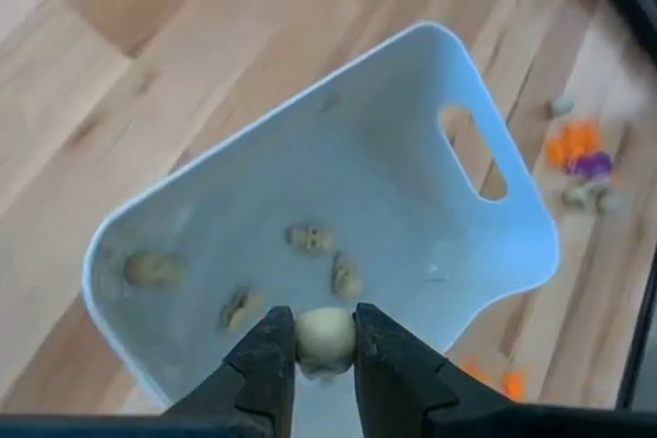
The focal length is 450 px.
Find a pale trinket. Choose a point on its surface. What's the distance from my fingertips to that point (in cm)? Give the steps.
Where the fingertips would meet: pixel (323, 329), depth ≈ 11.0 cm
Pale trinket: pixel (323, 337), depth ≈ 9.5 cm
Ahead = object depth - fingertip depth = 9.5 - 11.0 = -1.5 cm
Right of the fingertips ≈ -0.1 cm
Down from the fingertips ≈ -0.1 cm
Straight-line distance = sqrt(ahead^2 + right^2 + down^2) = sqrt((-1.5)^2 + (-0.1)^2 + (-0.1)^2) = 1.5 cm
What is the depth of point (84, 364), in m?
0.196
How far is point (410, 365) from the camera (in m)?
0.073
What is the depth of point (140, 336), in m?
0.204
